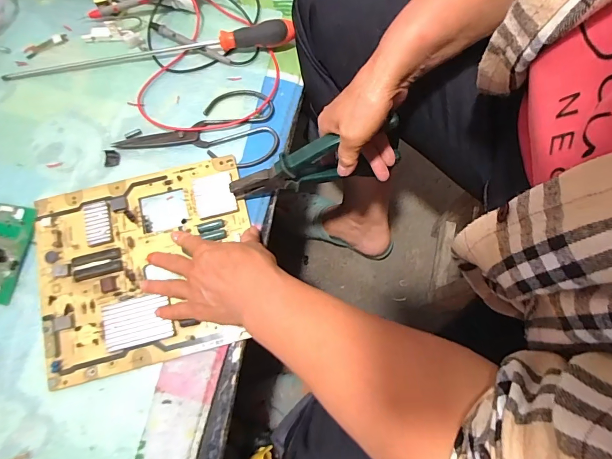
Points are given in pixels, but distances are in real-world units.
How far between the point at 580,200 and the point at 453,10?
0.212m

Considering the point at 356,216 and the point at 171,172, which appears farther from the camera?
the point at 356,216

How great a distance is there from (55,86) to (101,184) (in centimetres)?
16.0

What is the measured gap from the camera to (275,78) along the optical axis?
507 millimetres

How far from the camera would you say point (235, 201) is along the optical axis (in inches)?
17.58

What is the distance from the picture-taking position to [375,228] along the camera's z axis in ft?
2.130

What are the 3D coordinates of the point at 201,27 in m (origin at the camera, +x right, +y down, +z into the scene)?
(-0.148, -0.286, 0.534)

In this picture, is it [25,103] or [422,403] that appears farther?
[25,103]

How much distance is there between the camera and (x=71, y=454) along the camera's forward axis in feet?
1.270

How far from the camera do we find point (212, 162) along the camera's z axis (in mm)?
463

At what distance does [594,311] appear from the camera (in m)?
0.169

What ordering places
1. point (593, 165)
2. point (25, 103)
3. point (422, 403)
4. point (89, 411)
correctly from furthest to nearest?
point (25, 103)
point (89, 411)
point (422, 403)
point (593, 165)

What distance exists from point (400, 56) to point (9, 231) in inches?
18.27

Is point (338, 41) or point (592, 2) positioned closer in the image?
point (592, 2)

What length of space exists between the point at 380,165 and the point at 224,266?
0.210 metres

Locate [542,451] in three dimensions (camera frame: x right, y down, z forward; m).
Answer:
(0.098, 0.092, 0.156)

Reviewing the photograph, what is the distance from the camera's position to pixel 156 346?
0.409 metres

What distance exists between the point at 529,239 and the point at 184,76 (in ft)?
1.524

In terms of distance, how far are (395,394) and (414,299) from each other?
1.721ft

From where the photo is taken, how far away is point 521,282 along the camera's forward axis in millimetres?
206

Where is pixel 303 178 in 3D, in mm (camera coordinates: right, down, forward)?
(-3, -59, 437)

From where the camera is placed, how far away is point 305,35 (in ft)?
1.450

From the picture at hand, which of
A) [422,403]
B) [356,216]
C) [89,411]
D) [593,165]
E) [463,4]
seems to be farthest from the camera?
[356,216]
